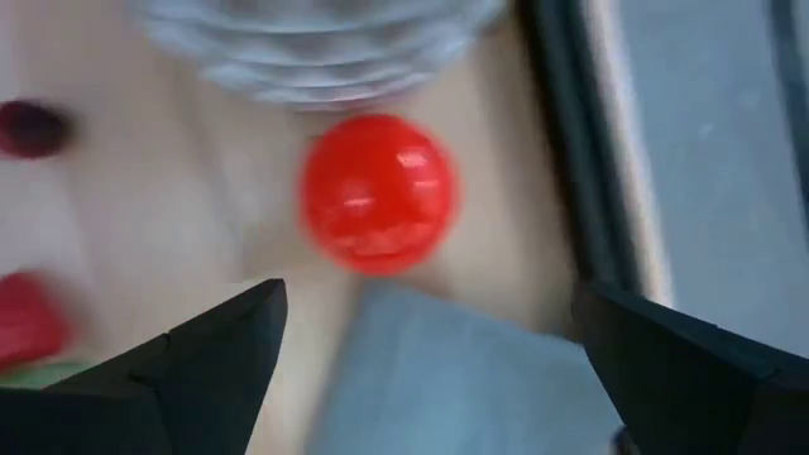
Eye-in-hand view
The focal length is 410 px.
Does the end effector need a leftward or rightward shift to align with the glossy red tomato at (377, 185)?
Answer: Left
By how much should the gripper move forward to bring its tips level with the glossy red tomato at (377, 185)?
Answer: 0.026 m
What is the vertical displacement of the glossy red tomato at (377, 185) from the gripper axis in the gripper's frame?
Answer: Up by 0.023 m
